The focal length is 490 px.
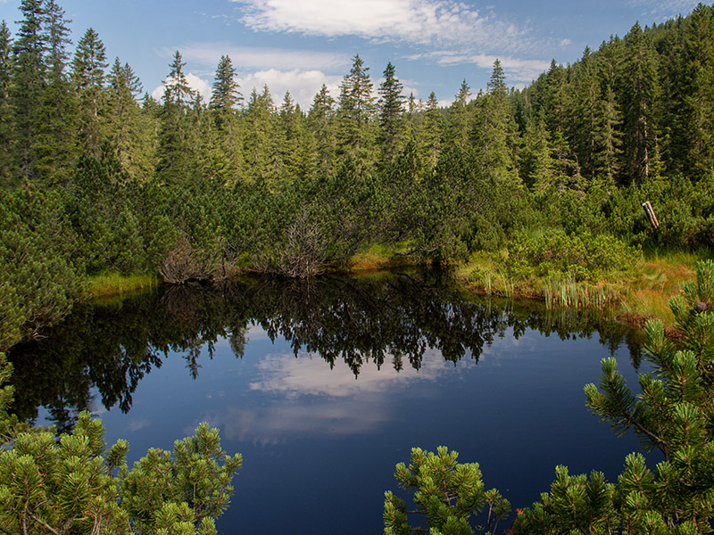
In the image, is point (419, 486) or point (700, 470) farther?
point (419, 486)

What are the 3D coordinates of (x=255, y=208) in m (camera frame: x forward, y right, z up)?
(22.89, -4.70, 2.76)

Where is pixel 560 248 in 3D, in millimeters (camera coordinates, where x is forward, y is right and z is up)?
(16014, 6746, 639)

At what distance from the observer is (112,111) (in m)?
45.5

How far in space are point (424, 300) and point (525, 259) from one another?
393cm

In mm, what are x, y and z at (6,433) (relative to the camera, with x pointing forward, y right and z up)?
(4928, -3450, -1641)

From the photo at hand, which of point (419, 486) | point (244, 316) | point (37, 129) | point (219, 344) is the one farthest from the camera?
point (37, 129)

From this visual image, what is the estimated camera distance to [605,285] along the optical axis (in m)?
14.9

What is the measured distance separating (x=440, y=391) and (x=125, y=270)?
1445cm

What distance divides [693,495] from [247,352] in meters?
11.6

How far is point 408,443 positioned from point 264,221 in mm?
16087

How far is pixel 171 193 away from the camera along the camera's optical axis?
22241 millimetres

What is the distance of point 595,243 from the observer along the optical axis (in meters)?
15.0

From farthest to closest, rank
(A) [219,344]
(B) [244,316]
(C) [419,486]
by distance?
1. (B) [244,316]
2. (A) [219,344]
3. (C) [419,486]

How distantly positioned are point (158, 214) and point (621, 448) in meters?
18.2

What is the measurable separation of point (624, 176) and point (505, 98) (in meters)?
19.5

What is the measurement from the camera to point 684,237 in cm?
1419

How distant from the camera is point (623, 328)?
12284mm

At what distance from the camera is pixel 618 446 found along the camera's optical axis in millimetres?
6905

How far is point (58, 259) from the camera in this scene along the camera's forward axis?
14651 millimetres

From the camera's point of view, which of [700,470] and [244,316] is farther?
[244,316]

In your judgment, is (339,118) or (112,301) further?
(339,118)

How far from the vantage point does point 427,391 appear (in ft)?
31.3
